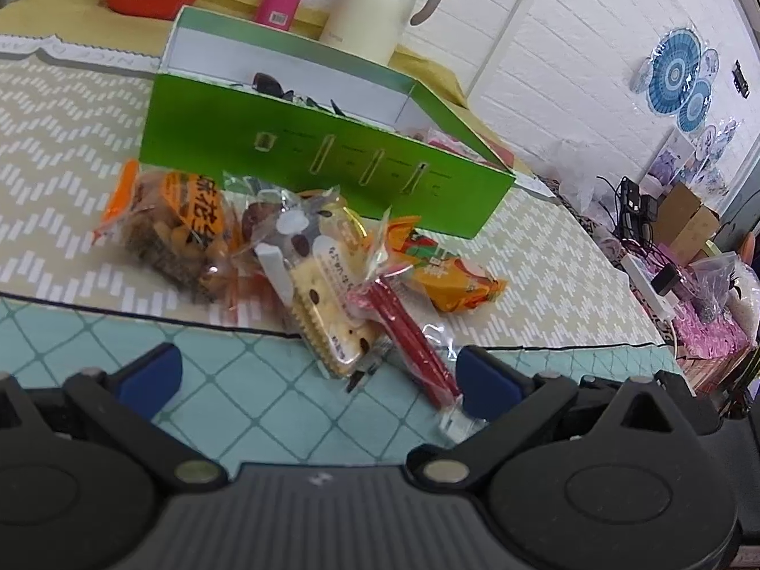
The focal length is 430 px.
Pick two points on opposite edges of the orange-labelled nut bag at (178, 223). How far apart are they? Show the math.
Physical size ≈ 5.0 cm
Edges: (152, 267), (207, 177)
Size in the image = √((207 − 152)² + (267 − 177)²) = 105 px
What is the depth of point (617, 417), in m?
0.066
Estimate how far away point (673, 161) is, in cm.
115.2
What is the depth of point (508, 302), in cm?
30.7
